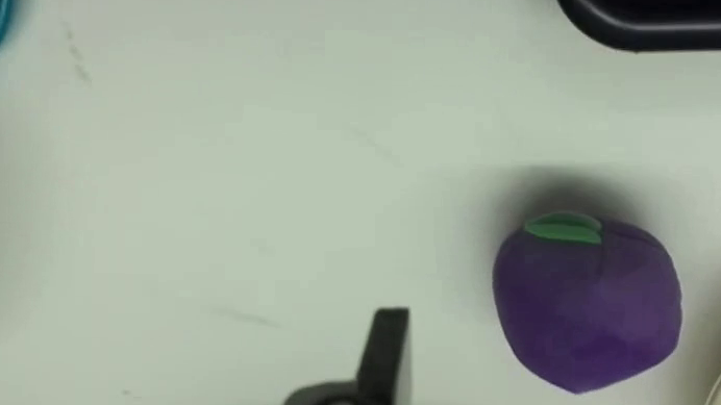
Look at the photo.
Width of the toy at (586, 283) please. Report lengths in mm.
~70 millimetres
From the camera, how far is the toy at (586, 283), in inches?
~11.2 inches
